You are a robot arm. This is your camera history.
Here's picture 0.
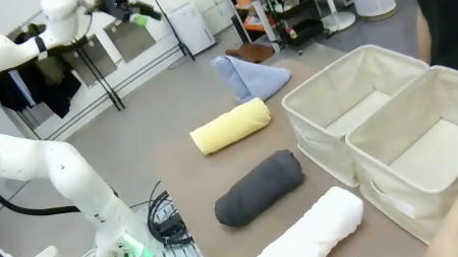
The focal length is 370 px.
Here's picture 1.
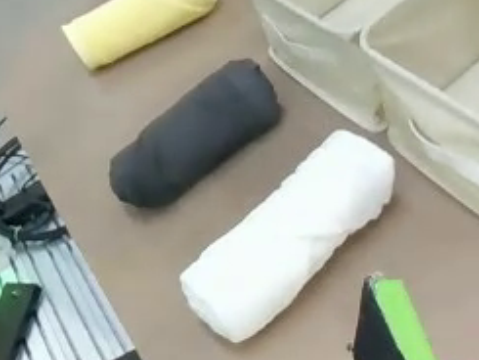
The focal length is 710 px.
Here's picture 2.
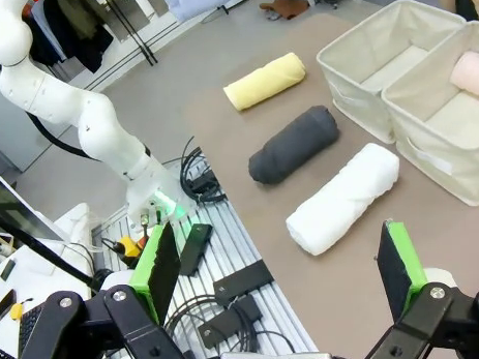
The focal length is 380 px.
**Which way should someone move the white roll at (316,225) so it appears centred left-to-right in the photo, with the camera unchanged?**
Left

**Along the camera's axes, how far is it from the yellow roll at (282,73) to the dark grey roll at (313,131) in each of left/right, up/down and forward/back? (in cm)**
Right by 5.7 cm, down by 14.9 cm and back by 20.5 cm

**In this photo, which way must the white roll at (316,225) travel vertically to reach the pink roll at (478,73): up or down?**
Up

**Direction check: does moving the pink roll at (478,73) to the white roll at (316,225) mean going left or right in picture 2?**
Left

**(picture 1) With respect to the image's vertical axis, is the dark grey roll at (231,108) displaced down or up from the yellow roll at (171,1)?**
Down

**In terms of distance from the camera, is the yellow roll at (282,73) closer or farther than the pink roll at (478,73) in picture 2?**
Farther

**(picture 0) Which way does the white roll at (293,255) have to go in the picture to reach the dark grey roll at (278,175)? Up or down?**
Up

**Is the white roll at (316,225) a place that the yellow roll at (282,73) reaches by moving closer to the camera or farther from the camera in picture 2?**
Closer

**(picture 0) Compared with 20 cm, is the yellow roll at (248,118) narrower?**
Yes

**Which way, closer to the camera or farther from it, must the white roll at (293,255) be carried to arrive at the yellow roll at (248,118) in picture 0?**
Farther

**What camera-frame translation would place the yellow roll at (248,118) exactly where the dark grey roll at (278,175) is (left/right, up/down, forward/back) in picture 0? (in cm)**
Right by 5.7 cm, down by 14.9 cm and back by 20.5 cm

